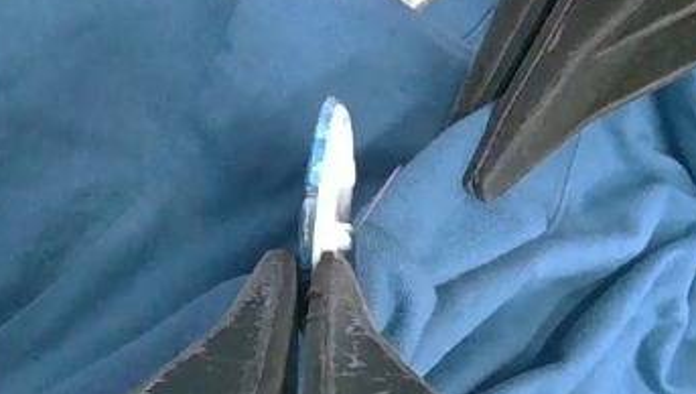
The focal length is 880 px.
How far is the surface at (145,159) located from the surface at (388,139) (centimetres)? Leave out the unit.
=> 6.2
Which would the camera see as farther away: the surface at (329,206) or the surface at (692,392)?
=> surface at (692,392)
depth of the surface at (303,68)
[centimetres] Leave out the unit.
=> 21.5
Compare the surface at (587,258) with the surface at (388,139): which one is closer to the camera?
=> surface at (388,139)
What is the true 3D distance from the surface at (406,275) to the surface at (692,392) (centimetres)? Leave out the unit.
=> 18.8
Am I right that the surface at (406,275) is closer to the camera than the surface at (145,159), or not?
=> yep
